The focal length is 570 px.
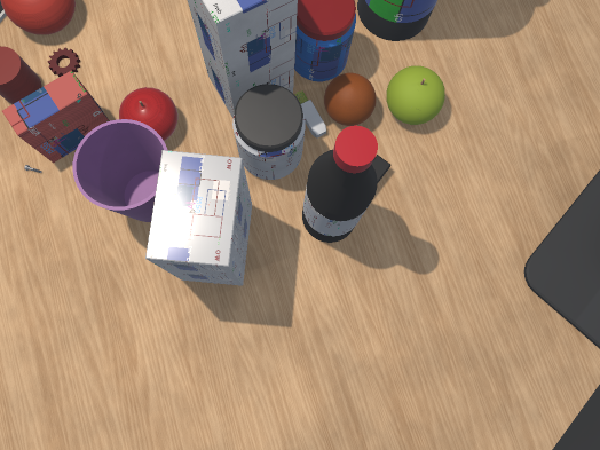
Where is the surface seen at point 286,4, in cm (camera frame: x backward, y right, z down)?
(-45.5, -1.0, -17.9)

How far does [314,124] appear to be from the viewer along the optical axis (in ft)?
2.06

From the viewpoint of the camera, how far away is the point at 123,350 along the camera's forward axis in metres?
0.59

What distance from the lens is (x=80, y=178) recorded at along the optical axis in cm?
51.1

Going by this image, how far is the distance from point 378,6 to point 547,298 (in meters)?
0.36

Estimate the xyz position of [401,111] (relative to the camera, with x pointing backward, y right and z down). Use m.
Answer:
(-0.605, 0.109, -0.122)

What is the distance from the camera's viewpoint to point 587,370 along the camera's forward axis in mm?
598

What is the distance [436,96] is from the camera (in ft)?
1.95

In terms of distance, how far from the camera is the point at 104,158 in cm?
55.3

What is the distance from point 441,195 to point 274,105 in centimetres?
22.1

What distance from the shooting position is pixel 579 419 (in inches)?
18.23

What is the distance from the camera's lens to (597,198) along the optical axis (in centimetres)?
62.4

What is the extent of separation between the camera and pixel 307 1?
55.4cm

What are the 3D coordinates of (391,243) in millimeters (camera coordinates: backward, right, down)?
(-618, 99, 19)
